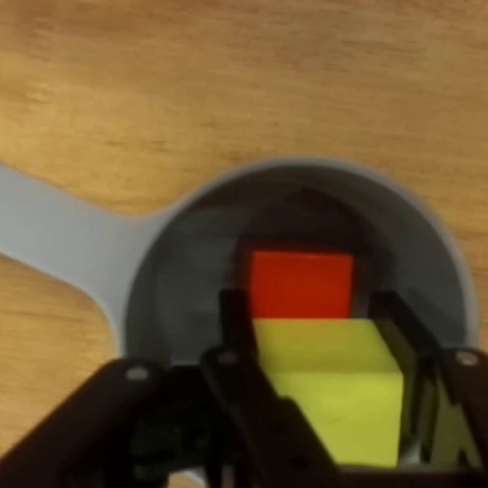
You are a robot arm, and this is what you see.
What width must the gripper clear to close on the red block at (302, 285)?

Approx. 19 mm

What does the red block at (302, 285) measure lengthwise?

Approx. 29 mm

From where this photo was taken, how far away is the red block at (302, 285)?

Approx. 169 mm

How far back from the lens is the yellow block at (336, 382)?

Approx. 140 mm

